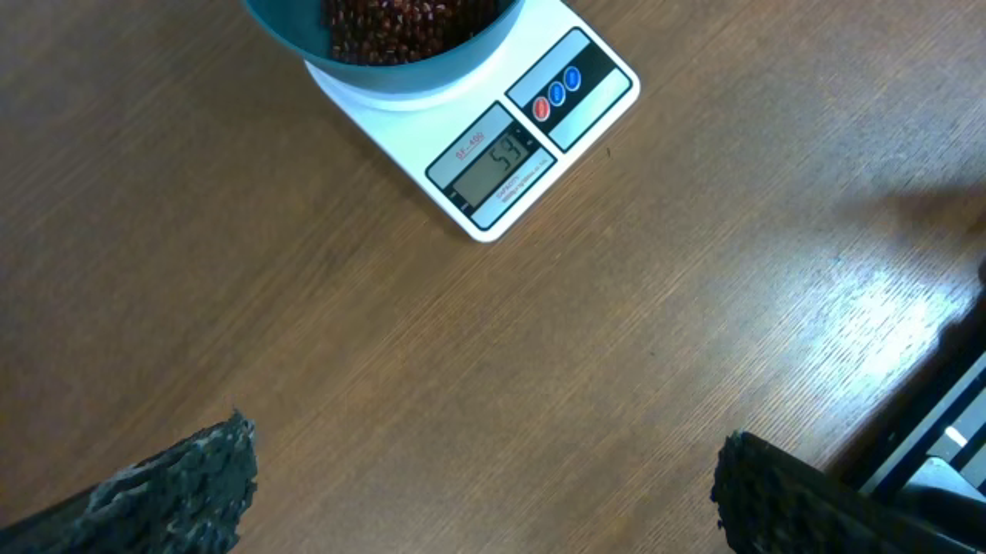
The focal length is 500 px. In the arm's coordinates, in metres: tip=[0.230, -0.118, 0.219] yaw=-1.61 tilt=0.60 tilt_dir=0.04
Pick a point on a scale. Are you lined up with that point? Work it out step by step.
Scale: pixel (484, 137)
Going straight down, the gripper lands at: (511, 381)
Error right in the picture ≈ -0.017 m
Error up in the picture ≈ 0.155 m
Picture right, in the arm's axes = (cos(yaw), sin(yaw)) = (cos(-1.61), sin(-1.61)) = (-0.039, -0.999)
Picture up, in the arm's axes = (-sin(yaw), cos(yaw)) = (0.999, -0.039)
Move = error right × picture right + error up × picture up = -0.017 × (-0.039, -0.999) + 0.155 × (0.999, -0.039) = (0.156, 0.011) m
New position = tip + move = (0.230, -0.118) + (0.156, 0.011) = (0.386, -0.107) m
Length of the move = √(0.156² + 0.011²) = 0.156 m
Lined up (within 0.02 m)? 0.156 ≥ 0.02, so no
